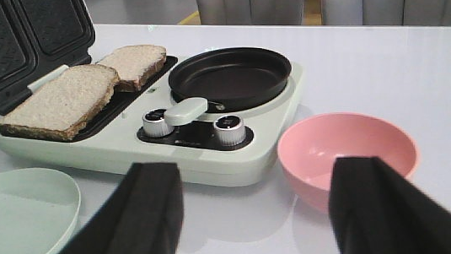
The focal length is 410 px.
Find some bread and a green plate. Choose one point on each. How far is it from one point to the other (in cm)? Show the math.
Bread: pixel (60, 109), depth ≈ 51.1 cm
Green plate: pixel (28, 206), depth ≈ 45.7 cm
Gap across the image ≈ 10.2 cm
Depth gap = 51.1 - 45.7 = 5.4 cm
Straight-line distance = √(gap across the image² + depth gap²) = √(10.2² + 5.4²) = 11.5 cm
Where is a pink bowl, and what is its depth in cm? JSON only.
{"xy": [309, 147], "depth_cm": 45.1}
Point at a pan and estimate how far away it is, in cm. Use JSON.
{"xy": [240, 78], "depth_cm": 59.0}
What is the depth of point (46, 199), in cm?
46.4
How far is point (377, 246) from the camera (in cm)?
7.9
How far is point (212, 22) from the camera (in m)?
1.843
